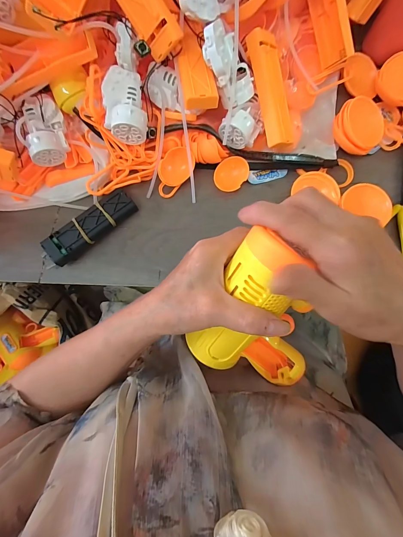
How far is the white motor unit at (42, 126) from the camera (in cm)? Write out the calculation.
Edge pixels: (42, 94), (42, 167)
Real size: about 7.8 cm
Apparent size = 167 - 94 = 73 px
Focal length: about 260 px
Distance from the camera = focal length * real size / apparent size = 260 * 7.8 / 73 = 27.8 cm
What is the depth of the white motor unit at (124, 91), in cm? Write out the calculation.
Edge pixels: (118, 21), (130, 144)
Real size: about 12.4 cm
Apparent size = sqrt((130 - 118)^2 + (144 - 21)^2) = 124 px
Distance from the camera = focal length * real size / apparent size = 260 * 12.4 / 124 = 26.0 cm
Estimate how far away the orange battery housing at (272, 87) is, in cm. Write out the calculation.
Edge pixels: (257, 28), (283, 145)
Real size: about 12.6 cm
Apparent size = sqrt((283 - 257)^2 + (145 - 28)^2) = 120 px
Distance from the camera = focal length * real size / apparent size = 260 * 12.6 / 120 = 27.3 cm
